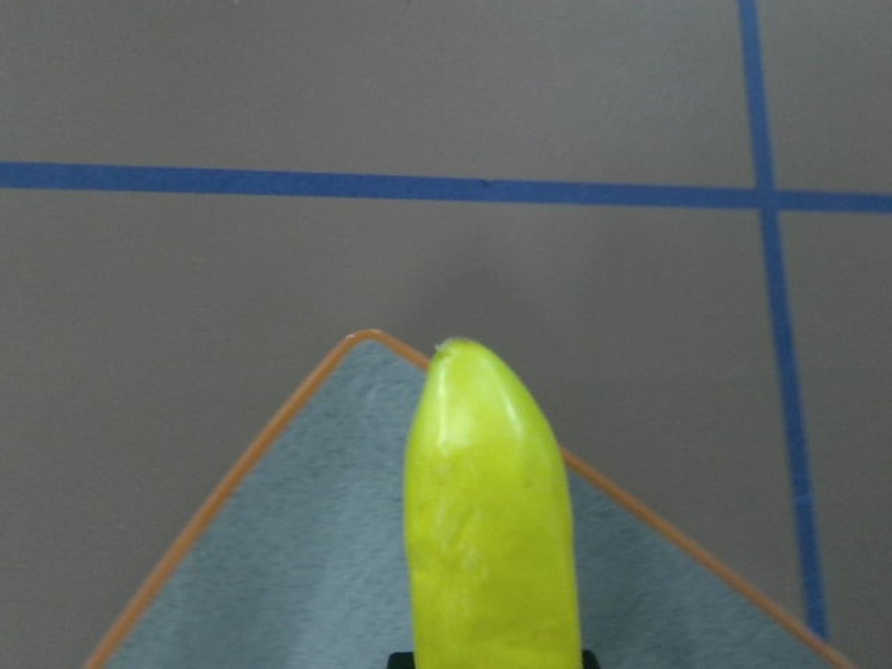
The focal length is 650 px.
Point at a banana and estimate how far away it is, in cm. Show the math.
Position in the image: (488, 495)
Edge pixels: (404, 511), (568, 500)
Size in the image = √((568 - 404)² + (511 - 500)²) = 164 px
True size ≈ 4.1 cm
Distance from the camera = focal length · true size / size in the image = 650 · 4.1 / 164 = 16.2 cm
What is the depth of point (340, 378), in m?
0.196
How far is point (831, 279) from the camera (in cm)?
30.5
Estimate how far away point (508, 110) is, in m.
0.285
